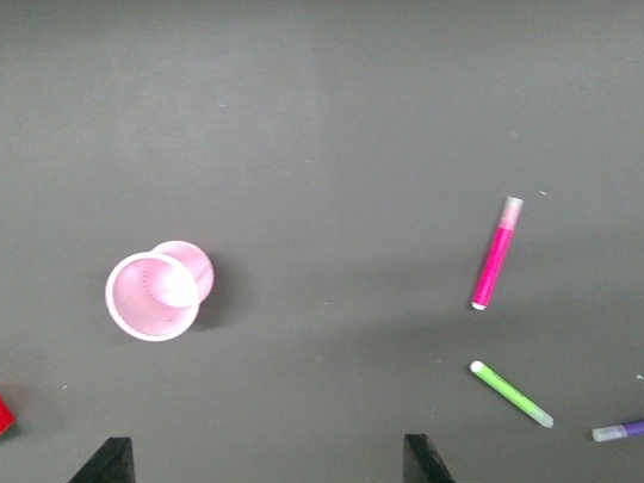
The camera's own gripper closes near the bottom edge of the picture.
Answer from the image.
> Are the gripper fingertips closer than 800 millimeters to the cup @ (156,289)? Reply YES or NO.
YES
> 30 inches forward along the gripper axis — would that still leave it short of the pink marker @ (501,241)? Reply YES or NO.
NO
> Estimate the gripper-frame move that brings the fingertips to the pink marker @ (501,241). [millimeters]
right by 239 millimeters; up by 87 millimeters; forward by 368 millimeters
